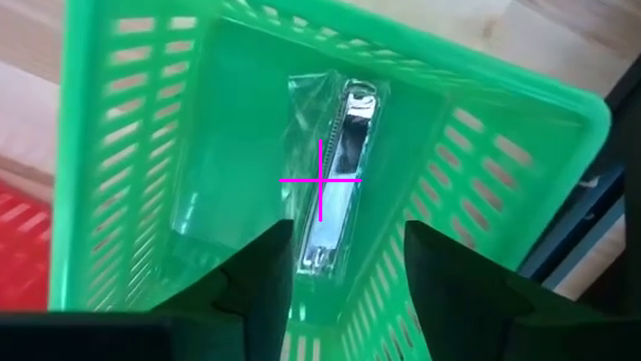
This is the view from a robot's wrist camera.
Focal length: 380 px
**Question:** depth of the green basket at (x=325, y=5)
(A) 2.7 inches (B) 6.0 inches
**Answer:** (A) 2.7 inches

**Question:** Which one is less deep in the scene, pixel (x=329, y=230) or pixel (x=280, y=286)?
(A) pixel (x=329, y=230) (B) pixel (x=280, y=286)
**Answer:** (B) pixel (x=280, y=286)

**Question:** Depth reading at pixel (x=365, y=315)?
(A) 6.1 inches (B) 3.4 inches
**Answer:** (A) 6.1 inches

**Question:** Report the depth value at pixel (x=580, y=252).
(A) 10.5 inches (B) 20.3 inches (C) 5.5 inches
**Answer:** (C) 5.5 inches

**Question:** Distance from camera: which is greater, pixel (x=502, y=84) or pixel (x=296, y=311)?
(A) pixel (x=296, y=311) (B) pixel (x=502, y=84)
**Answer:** (A) pixel (x=296, y=311)

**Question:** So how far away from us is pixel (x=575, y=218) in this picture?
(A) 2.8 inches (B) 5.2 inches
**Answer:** (B) 5.2 inches

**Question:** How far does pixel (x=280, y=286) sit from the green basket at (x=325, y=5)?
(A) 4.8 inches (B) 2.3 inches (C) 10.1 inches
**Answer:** (B) 2.3 inches

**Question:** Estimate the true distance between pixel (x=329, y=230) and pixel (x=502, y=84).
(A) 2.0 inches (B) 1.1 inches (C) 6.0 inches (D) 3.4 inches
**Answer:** (D) 3.4 inches

